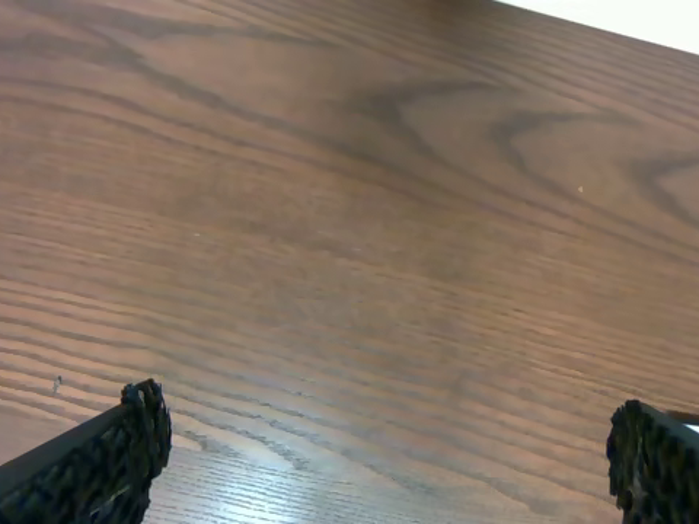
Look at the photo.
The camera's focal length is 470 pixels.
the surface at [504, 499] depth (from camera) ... 30.8 cm
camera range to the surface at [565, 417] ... 31.3 cm
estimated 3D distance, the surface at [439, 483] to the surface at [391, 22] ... 32.5 cm
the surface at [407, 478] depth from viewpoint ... 31.0 cm
